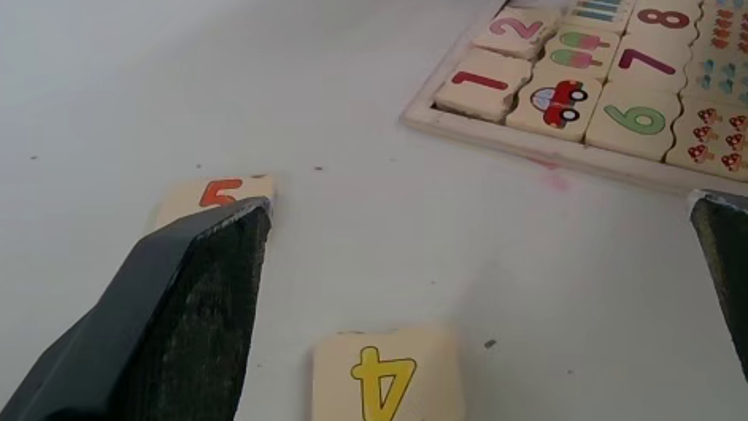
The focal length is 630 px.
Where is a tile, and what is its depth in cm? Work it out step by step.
Location: (383, 388)
Opposite edges: (311, 393), (459, 377)
Span in pixels = √((459 - 311)² + (393 - 377)²) = 149 px
Physical span ≈ 3.5 cm
Depth = focal length · physical span / span in pixels = 630 · 3.5 / 149 = 14.8 cm
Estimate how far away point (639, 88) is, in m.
0.230
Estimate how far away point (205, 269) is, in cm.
7.4
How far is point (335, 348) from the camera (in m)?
0.154
